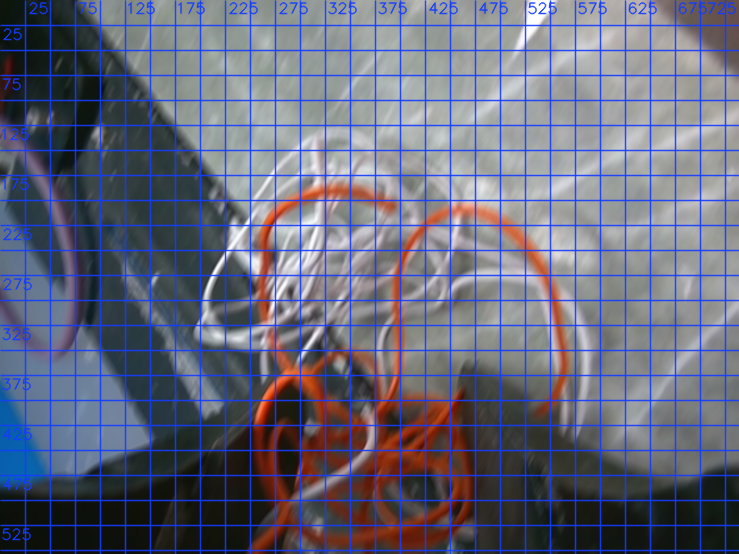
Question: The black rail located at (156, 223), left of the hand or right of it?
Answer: Left

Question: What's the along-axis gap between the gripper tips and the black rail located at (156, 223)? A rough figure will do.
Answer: Around 0.09 metres

